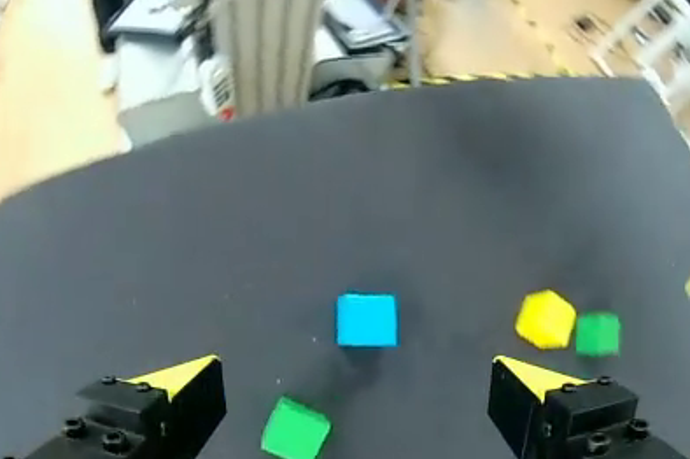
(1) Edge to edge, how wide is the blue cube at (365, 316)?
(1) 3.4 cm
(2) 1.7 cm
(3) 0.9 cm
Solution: (1) 3.4 cm
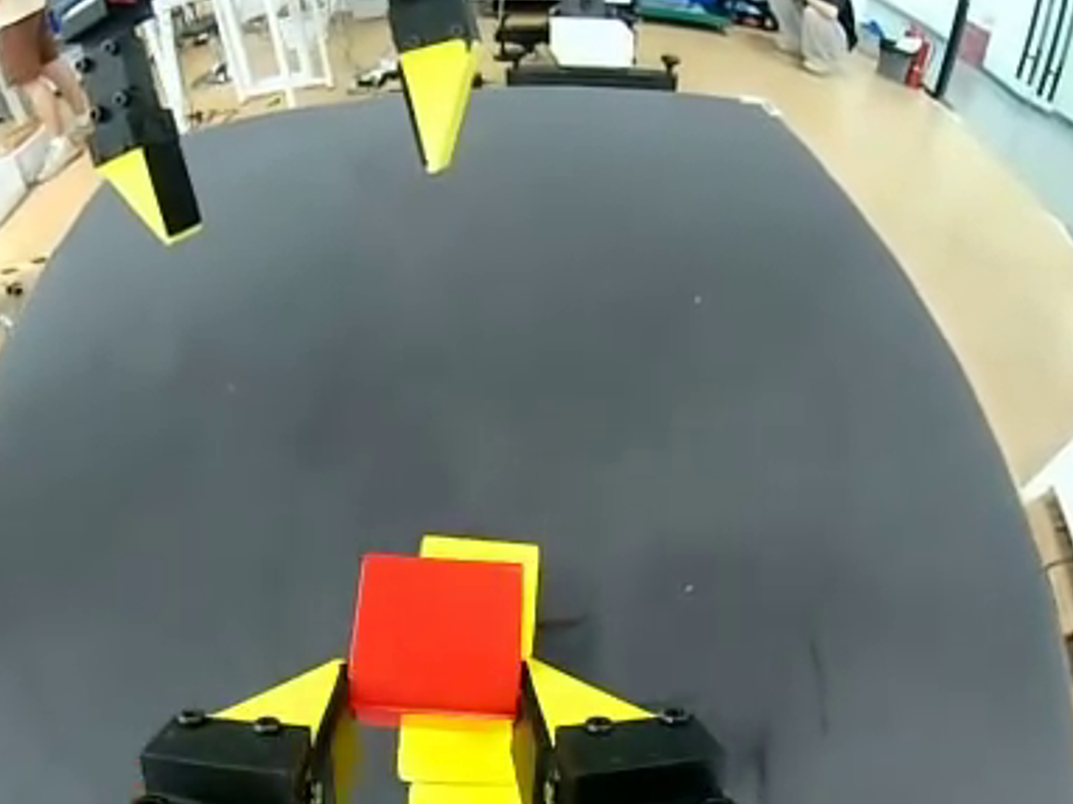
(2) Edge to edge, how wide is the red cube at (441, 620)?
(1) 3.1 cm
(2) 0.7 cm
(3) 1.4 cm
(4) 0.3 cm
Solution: (1) 3.1 cm
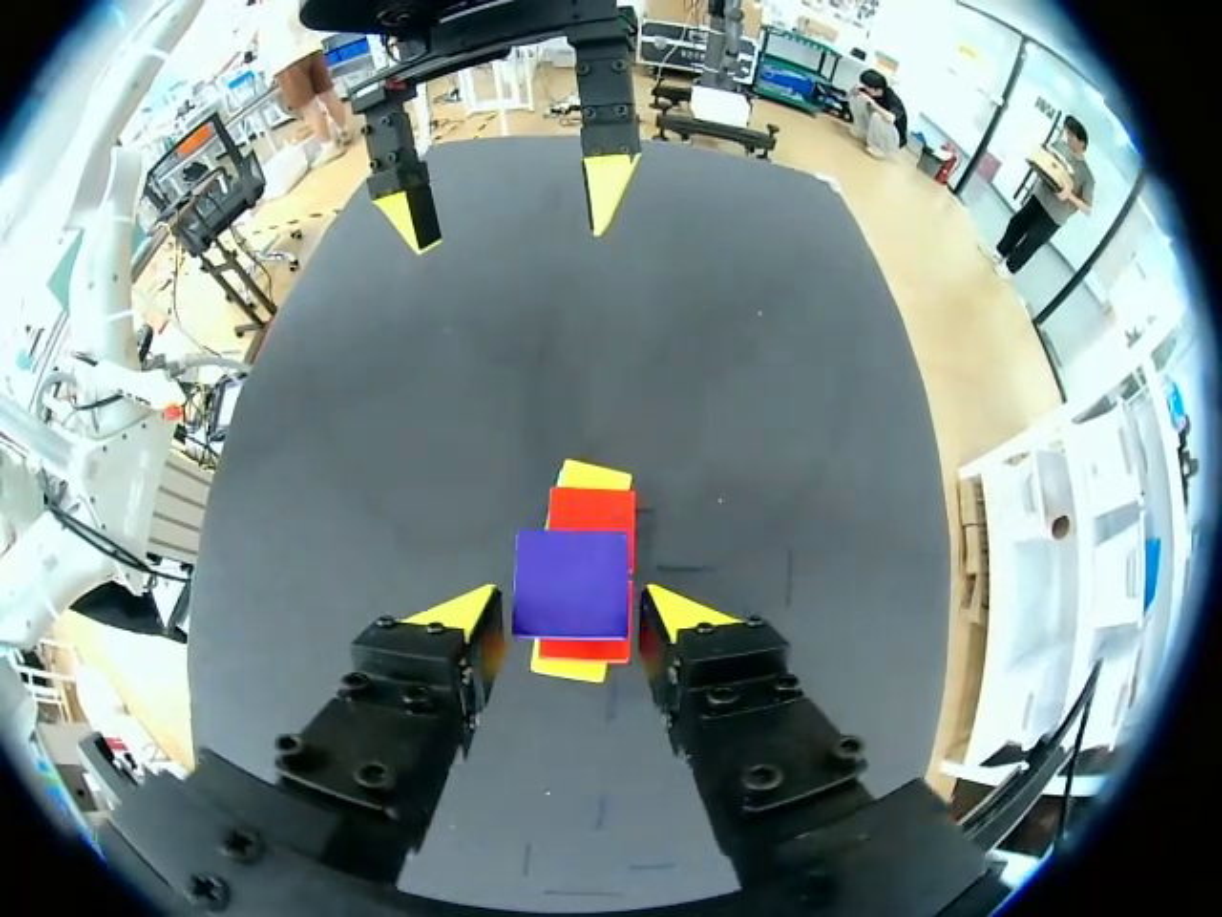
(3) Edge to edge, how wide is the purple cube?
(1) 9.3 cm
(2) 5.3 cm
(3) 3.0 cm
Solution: (3) 3.0 cm
